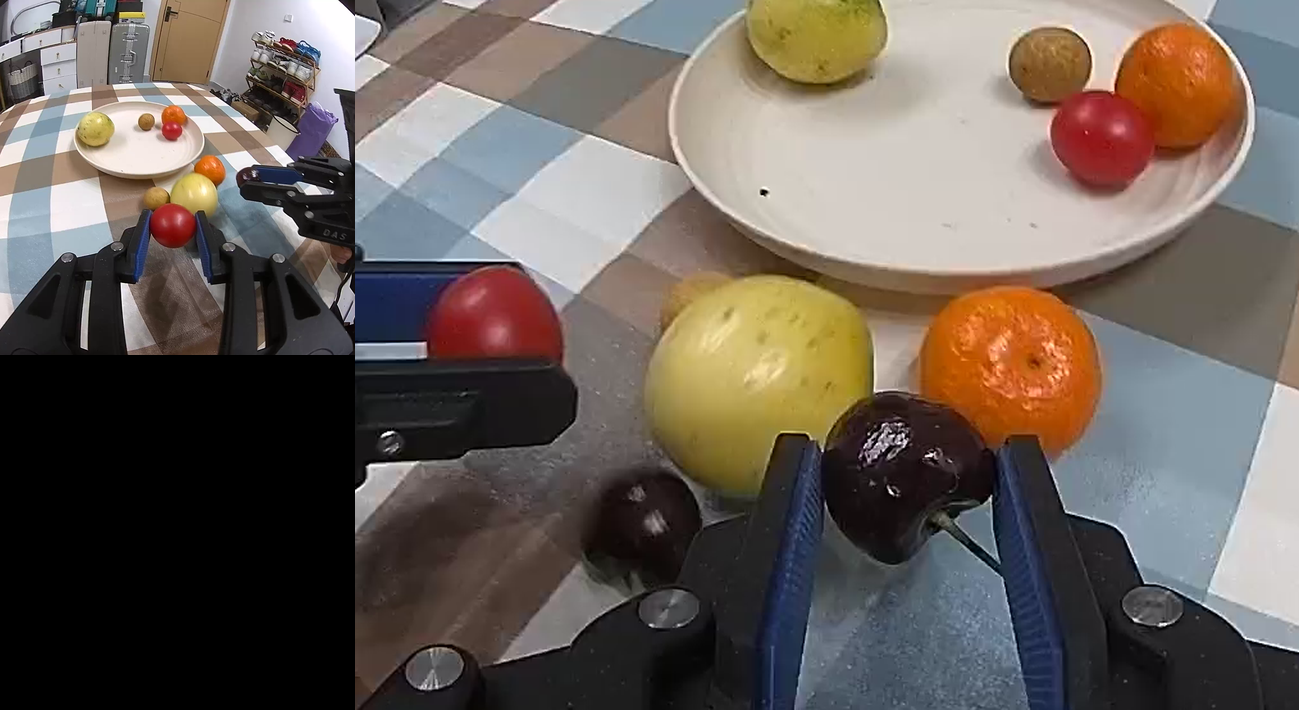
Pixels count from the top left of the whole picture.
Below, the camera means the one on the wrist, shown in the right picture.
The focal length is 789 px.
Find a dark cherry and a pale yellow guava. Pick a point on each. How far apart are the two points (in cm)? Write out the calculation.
Dark cherry: at (905, 491), depth: about 11.2 cm
Pale yellow guava: at (759, 383), depth: about 15.0 cm
Offset in the image plane: about 3.0 cm
Depth offset = 15.0 - 11.2 = 3.8 cm
Straight-line distance = sqrt(offset in the image plane^2 + depth offset^2) = sqrt(3.0^2 + 3.8^2) = 4.8 cm
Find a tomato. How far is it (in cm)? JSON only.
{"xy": [492, 314], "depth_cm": 14.6}
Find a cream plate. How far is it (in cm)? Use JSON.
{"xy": [867, 216], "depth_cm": 23.6}
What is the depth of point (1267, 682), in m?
0.066
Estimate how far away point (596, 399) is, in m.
0.202
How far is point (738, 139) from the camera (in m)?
0.264
